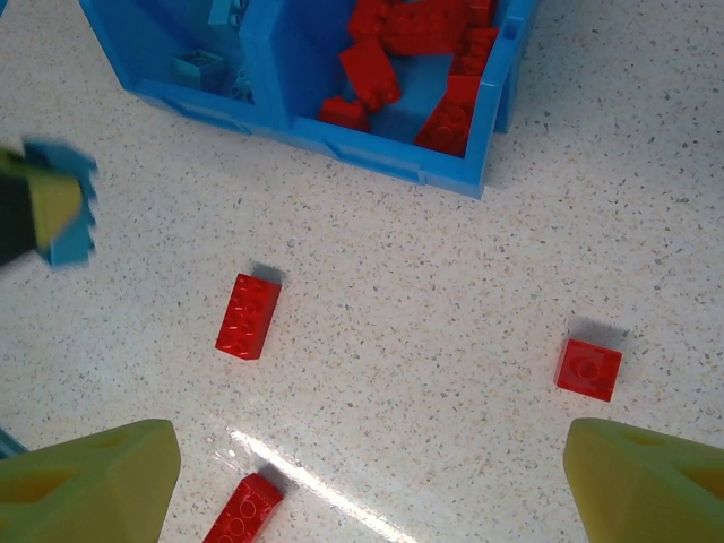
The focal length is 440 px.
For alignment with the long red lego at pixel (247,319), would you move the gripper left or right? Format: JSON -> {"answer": "left"}
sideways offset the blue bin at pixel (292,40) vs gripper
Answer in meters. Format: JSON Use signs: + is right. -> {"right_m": -0.049}
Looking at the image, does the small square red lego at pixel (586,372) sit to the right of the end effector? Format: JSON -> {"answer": true}
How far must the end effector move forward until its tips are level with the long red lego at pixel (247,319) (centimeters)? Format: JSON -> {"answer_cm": 22.8}
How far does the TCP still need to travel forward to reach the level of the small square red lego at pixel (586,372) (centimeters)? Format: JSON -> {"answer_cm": 15.3}
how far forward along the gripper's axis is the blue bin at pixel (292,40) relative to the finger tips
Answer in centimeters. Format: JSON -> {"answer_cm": 25.6}
